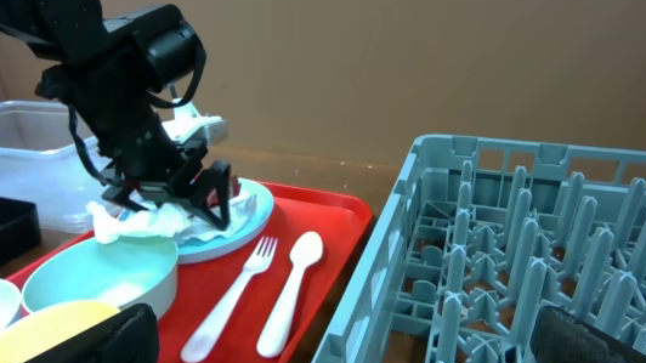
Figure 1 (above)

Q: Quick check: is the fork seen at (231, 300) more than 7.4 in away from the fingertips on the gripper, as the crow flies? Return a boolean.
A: true
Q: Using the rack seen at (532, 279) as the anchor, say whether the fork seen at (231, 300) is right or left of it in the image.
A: left
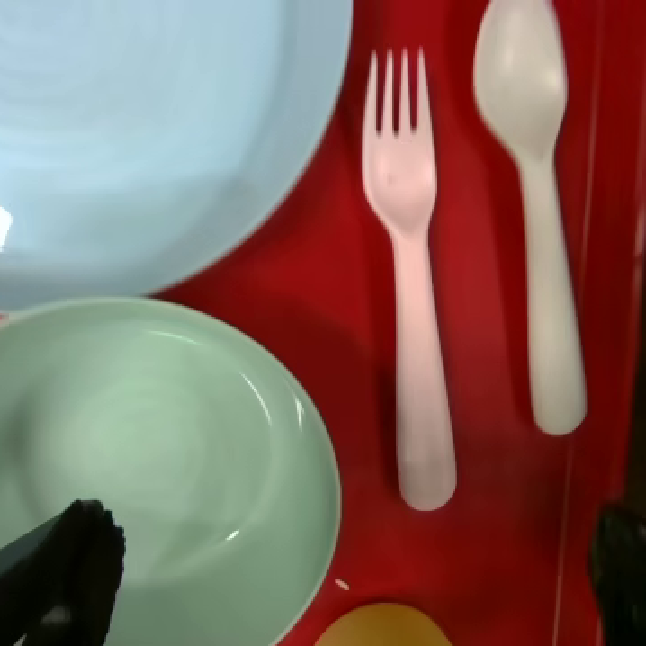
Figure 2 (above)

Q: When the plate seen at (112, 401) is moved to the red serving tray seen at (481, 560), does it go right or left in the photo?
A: right
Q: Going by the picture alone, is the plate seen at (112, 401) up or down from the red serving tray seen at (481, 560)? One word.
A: up
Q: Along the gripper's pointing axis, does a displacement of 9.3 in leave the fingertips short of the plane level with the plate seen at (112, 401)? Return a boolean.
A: false
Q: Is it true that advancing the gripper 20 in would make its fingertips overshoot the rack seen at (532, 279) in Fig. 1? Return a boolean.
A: true
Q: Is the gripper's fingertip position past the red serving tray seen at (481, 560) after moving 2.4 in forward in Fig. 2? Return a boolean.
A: false
